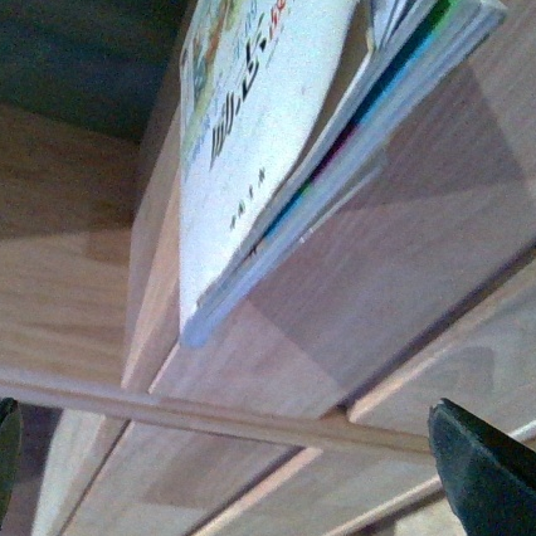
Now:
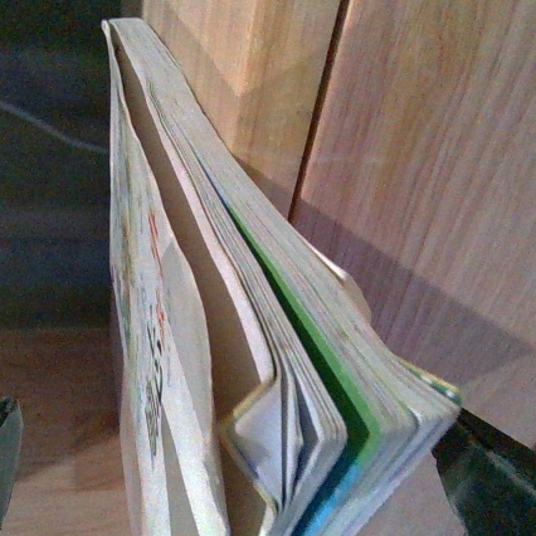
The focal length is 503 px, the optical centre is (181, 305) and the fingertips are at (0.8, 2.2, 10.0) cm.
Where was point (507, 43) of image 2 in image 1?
out of view
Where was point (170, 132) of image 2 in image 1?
out of view
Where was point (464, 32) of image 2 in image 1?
out of view
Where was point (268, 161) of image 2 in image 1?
out of view
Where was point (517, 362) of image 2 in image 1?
[509, 185]
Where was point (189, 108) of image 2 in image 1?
out of view
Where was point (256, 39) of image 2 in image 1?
out of view
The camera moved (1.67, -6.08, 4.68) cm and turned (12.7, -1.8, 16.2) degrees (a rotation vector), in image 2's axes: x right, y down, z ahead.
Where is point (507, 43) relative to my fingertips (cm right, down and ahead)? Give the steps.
Match in image 1: out of view, so can't triangulate
Estimated depth ≈ 10.4 cm
Right of the camera = (x − centre x) × depth ÷ focal length = (507 − 181) × 10.4 ÷ 503 = 6.7 cm
Down from the camera = (y − centre y) × depth ÷ focal length = (43 − 305) × 10.4 ÷ 503 = -5.4 cm
From the fingertips = (right, down, depth) − fingertips = (6.7, -5.4, 10.4) − (0.8, 2.2, 10.0) = (5.9, -7.6, 0.4) cm
Would the fingertips close on that exact spot? no
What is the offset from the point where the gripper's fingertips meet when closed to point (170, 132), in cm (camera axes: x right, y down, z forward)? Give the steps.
Match in image 1: out of view, so can't triangulate
Estimated depth ≈ 11.5 cm
Right of the camera = (x − centre x) × depth ÷ focal length = (170 − 181) × 11.5 ÷ 503 = -0.3 cm
Down from the camera = (y − centre y) × depth ÷ focal length = (132 − 305) × 11.5 ÷ 503 = -4.0 cm
From the fingertips = (right, down, depth) − fingertips = (-0.3, -4.0, 11.5) − (0.8, 2.2, 10.0) = (-1.1, -6.2, 1.5) cm
Would the fingertips close on that exact spot? no
